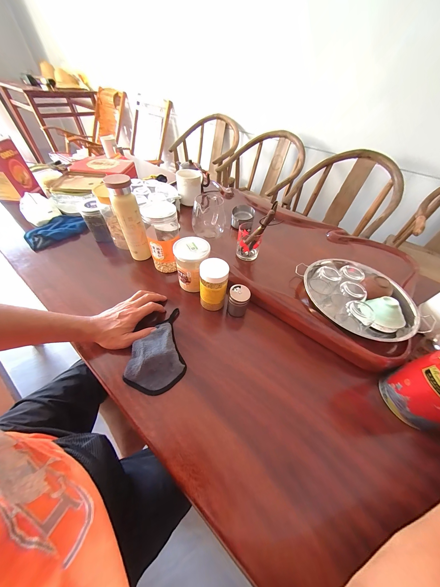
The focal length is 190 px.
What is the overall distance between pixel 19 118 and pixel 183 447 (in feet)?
6.055

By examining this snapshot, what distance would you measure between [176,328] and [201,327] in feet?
0.180

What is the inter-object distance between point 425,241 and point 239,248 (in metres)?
1.104

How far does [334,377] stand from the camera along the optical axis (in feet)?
1.240

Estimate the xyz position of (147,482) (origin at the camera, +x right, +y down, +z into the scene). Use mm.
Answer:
(-151, 394, 389)

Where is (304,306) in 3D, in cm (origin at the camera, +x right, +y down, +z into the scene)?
(19.4, 3.0, 42.7)

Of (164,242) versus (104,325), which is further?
(164,242)

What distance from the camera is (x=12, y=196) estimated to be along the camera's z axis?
1.810 feet

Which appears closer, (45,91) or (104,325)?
(104,325)

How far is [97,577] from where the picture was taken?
17.0 centimetres

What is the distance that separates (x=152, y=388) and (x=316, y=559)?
12.07 inches

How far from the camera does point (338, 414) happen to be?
331 millimetres

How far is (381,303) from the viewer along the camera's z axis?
387 millimetres

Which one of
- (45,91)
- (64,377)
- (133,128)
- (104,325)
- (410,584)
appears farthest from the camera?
(133,128)

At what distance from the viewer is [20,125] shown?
3.547 feet

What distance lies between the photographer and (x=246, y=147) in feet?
3.868

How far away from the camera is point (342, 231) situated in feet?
1.985

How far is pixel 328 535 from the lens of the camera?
0.242 meters

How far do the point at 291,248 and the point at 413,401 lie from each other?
1.408 feet

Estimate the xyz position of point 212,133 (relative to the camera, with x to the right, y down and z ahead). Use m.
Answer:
(-0.055, -1.190, 1.389)

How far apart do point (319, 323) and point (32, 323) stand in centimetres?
53.5

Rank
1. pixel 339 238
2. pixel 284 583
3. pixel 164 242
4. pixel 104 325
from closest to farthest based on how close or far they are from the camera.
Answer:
pixel 284 583
pixel 104 325
pixel 164 242
pixel 339 238

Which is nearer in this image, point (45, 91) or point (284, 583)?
point (284, 583)
